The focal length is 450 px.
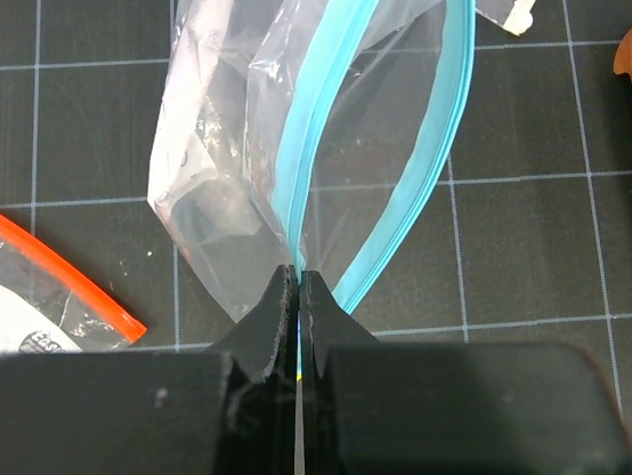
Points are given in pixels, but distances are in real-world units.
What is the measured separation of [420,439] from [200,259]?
29.0 cm

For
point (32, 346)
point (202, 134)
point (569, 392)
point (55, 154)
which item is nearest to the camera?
point (569, 392)

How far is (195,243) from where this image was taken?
29.8 cm

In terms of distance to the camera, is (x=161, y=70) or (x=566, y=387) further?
(x=161, y=70)

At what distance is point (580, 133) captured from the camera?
13.72 inches

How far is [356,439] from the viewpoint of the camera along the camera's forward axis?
0.034m

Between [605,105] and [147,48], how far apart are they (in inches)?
14.25

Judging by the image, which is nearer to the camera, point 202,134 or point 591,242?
point 202,134

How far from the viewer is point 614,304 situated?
0.336 m

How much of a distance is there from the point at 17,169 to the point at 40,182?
0.066 ft

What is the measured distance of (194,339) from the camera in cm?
31.8

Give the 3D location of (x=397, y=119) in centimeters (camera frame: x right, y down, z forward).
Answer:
(6.2, -9.0, 33.9)

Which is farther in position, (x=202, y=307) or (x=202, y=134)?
(x=202, y=307)

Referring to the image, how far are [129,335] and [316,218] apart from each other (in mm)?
151

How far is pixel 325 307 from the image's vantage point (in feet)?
0.365

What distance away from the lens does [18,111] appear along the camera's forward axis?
1.078 ft

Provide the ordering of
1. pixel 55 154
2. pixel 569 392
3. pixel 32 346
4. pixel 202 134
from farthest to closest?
1. pixel 55 154
2. pixel 32 346
3. pixel 202 134
4. pixel 569 392

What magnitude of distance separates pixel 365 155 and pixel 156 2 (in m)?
0.204

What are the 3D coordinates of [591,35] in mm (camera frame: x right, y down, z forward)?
(223, -163, 358)

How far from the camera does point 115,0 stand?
0.342m

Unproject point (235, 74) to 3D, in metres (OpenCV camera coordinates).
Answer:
(-0.043, -0.088, 0.239)

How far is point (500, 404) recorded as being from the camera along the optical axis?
0.105ft

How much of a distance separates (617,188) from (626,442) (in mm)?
383
